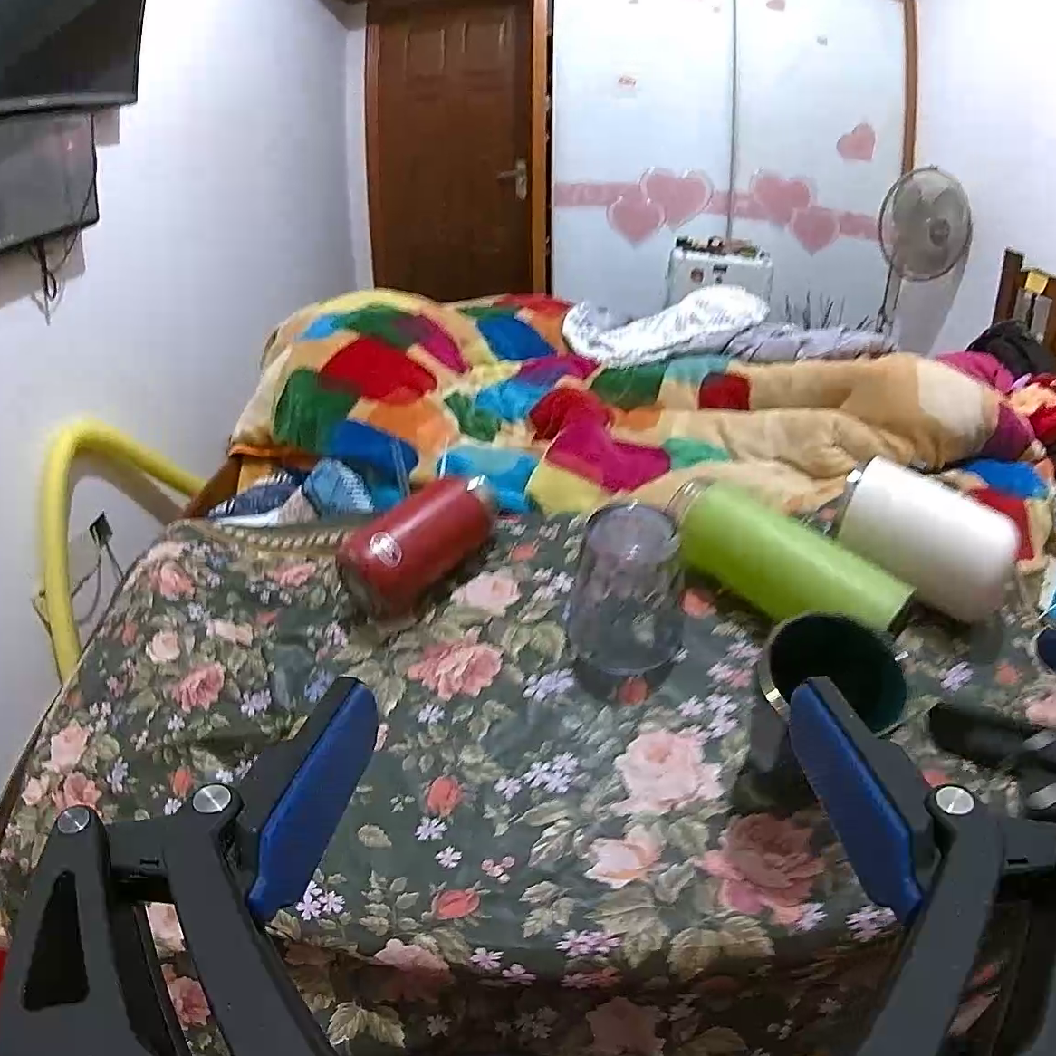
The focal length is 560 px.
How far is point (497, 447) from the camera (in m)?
0.732
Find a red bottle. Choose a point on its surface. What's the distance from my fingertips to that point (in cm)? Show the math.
Where the fingertips would meet: pixel (582, 678), depth: about 13.1 cm
Red bottle: pixel (398, 556), depth: about 33.7 cm
Ahead = object depth - fingertip depth = 33.7 - 13.1 = 20.6 cm
Right of the fingertips: about -11.6 cm
Down from the fingertips: about -2.0 cm
Total distance = sqrt(ahead^2 + right^2 + down^2) = sqrt(20.6^2 + (-11.6)^2 + (-2.0)^2) = 23.7 cm
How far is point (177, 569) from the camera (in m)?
0.449
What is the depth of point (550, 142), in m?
1.676
